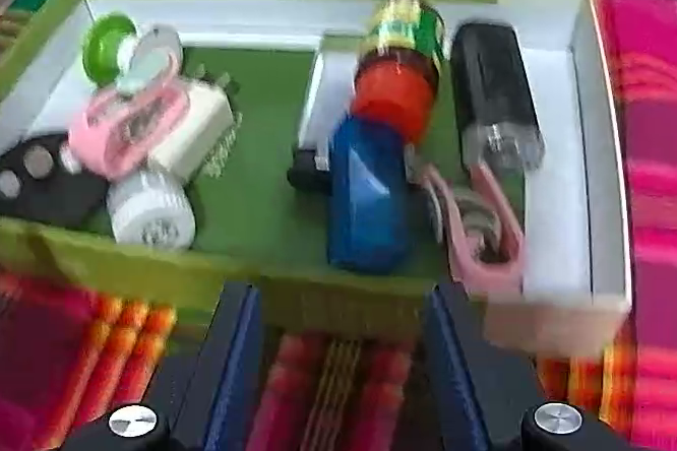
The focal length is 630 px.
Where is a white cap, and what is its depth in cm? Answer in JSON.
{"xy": [151, 208], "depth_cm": 18.4}
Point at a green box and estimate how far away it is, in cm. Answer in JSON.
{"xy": [180, 270], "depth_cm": 16.5}
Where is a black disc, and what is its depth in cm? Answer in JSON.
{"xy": [43, 175], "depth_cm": 20.7}
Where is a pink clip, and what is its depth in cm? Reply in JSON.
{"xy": [480, 234], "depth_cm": 18.1}
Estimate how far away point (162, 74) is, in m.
0.206
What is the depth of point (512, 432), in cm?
7.3
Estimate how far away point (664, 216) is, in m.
0.194
